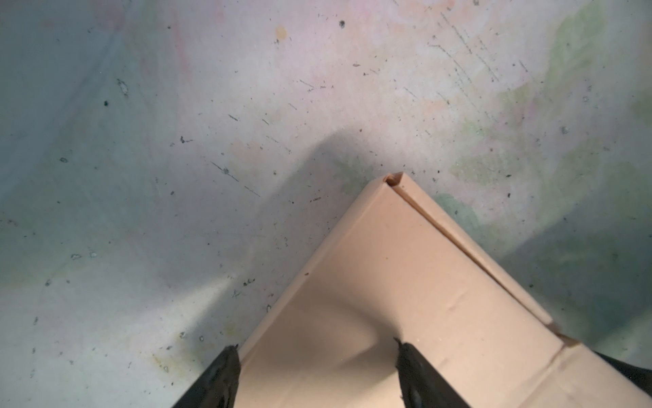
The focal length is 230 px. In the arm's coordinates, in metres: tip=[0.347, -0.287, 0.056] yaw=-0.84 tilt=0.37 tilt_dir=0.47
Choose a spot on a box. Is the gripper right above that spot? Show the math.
Box: at (397, 275)
Going straight down, the gripper lands at: (318, 348)
Error right in the picture ~ 0.032 m
Error up in the picture ~ 0.029 m
Picture right, in the arm's axes = (cos(yaw), sin(yaw)) = (cos(-0.84), sin(-0.84)) = (0.667, -0.745)
Picture up, in the arm's axes = (-sin(yaw), cos(yaw)) = (0.745, 0.667)
Move = error right * picture right + error up * picture up = 0.032 * (0.667, -0.745) + 0.029 * (0.745, 0.667) = (0.043, -0.004) m
Goal = tip + move = (0.347, -0.287) + (0.043, -0.004) = (0.390, -0.291) m
Length of the move = sqrt(0.043**2 + (-0.004)**2) = 0.043 m
Lined up (within 0.02 m)? 0.043 >= 0.02, so no
